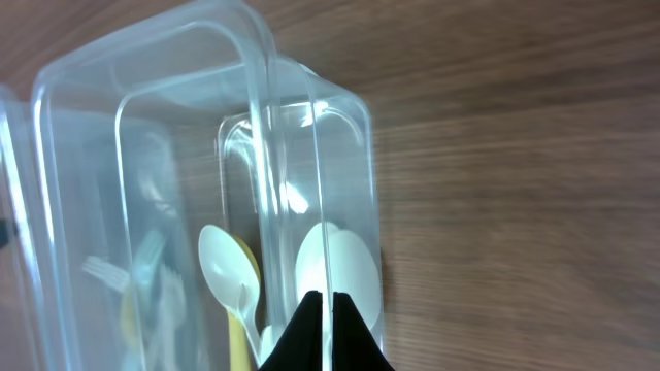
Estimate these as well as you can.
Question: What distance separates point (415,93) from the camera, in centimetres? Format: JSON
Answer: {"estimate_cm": 16.3}

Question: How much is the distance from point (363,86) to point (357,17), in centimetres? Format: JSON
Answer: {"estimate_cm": 3.6}

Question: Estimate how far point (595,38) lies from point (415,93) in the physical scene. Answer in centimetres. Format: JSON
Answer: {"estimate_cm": 7.2}

